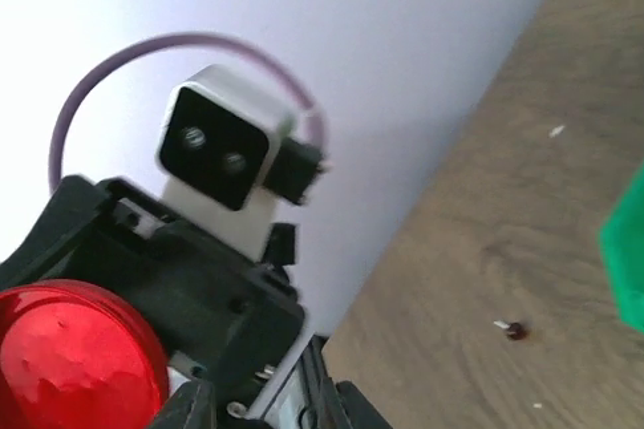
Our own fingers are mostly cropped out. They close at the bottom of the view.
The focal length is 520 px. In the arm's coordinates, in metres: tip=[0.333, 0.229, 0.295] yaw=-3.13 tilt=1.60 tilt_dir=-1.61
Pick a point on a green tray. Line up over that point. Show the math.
Green tray: at (642, 237)
Spot straight below the gripper: below the image
Offset right in the image: about 0.065 m
Offset up in the image: about 0.202 m
Image right, in the arm's axes = (cos(yaw), sin(yaw)) = (cos(-3.13), sin(-3.13)) = (-1.000, -0.012)
Image up, in the arm's axes = (-sin(yaw), cos(yaw)) = (0.012, -1.000)
Move = offset right * image right + offset up * image up = 0.065 * (-1.000, -0.012) + 0.202 * (0.012, -1.000) = (-0.063, -0.203) m
Goal = tip + move = (0.333, 0.229) + (-0.063, -0.203) = (0.270, 0.026) m
Length of the move = sqrt((-0.063)^2 + (-0.203)^2) = 0.213 m
Lined up before moving (within 0.02 m)? 0.213 >= 0.02, so no
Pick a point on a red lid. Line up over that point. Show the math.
Red lid: at (57, 379)
Spot straight below the gripper: below the image
Offset right in the image: about -0.057 m
Offset up in the image: about 0.046 m
Image right, in the arm's axes = (cos(yaw), sin(yaw)) = (cos(-3.13), sin(-3.13)) = (-1.000, -0.012)
Image up, in the arm's axes = (-sin(yaw), cos(yaw)) = (0.012, -1.000)
Move = offset right * image right + offset up * image up = -0.057 * (-1.000, -0.012) + 0.046 * (0.012, -1.000) = (0.058, -0.045) m
Goal = tip + move = (0.333, 0.229) + (0.058, -0.045) = (0.391, 0.184) m
Length of the move = sqrt(0.058^2 + (-0.045)^2) = 0.073 m
Lined up before moving (within 0.02 m)? 0.073 >= 0.02, so no
